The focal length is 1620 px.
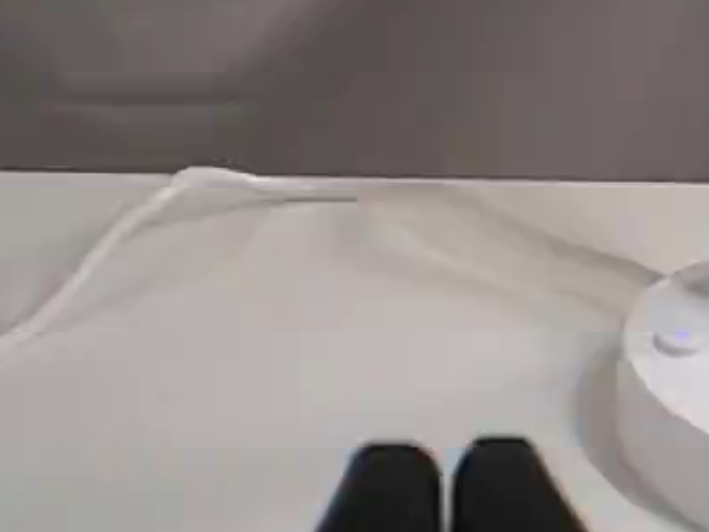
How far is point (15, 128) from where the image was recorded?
153.2 centimetres

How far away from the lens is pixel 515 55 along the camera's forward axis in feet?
4.752

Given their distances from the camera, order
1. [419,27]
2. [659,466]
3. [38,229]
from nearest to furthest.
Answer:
[659,466] → [38,229] → [419,27]

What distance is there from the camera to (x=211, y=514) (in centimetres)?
49.1

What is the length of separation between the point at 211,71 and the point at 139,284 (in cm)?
89.2

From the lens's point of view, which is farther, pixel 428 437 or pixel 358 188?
pixel 358 188

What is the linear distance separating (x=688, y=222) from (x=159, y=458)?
10.11 inches

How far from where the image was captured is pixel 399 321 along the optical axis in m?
0.591

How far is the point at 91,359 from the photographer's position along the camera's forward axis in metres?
0.572

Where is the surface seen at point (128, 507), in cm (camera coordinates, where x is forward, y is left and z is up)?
(49.4, 6.7, -7.2)

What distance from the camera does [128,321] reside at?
0.595 m

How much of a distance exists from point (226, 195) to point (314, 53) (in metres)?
0.802

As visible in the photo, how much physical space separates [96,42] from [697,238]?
37.16 inches

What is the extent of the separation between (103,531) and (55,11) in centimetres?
106.6

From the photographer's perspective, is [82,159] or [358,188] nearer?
[358,188]

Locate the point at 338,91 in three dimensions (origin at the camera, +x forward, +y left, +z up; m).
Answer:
(1.483, 0.015, 0.161)

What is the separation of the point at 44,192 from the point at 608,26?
83.6cm

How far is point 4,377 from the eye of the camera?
0.560 m

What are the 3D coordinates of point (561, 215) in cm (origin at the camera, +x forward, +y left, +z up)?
(66.6, -8.6, 2.1)

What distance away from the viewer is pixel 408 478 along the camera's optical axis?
0.113 m

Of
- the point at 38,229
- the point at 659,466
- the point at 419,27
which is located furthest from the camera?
the point at 419,27

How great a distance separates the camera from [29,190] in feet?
2.271
